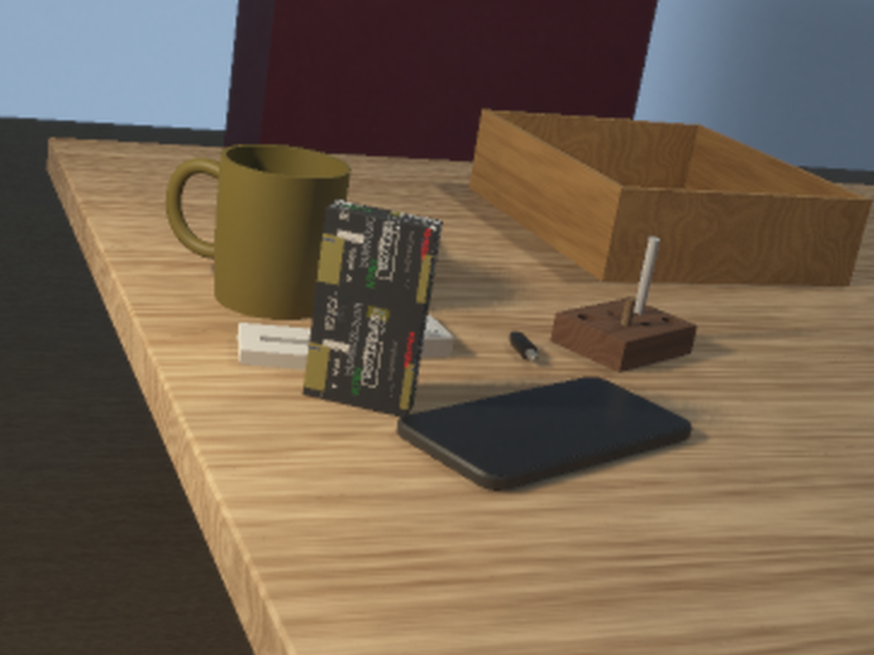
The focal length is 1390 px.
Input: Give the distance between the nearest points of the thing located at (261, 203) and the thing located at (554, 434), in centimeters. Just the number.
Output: 14.5
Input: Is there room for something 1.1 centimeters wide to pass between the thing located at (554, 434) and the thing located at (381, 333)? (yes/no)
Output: No
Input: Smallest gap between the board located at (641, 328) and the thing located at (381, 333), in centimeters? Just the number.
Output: 15.5
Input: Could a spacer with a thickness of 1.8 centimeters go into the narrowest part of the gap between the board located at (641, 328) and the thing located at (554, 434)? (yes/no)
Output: Yes
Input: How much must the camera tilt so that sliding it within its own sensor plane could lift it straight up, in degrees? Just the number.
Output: 19
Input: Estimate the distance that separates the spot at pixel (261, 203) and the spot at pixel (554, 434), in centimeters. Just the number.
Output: 22.3
